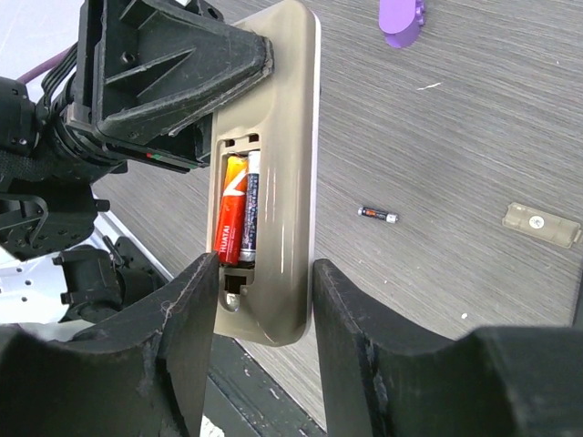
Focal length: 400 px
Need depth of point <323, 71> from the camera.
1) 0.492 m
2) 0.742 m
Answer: 1
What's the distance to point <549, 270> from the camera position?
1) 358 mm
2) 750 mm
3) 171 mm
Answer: 1
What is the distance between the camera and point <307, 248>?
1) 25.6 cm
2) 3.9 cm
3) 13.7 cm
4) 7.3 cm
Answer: 3
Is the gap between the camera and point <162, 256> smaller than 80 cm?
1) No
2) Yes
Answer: 2
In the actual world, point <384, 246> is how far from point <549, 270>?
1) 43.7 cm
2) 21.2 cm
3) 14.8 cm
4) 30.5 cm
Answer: 3
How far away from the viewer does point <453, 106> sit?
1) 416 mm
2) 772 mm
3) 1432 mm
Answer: 1
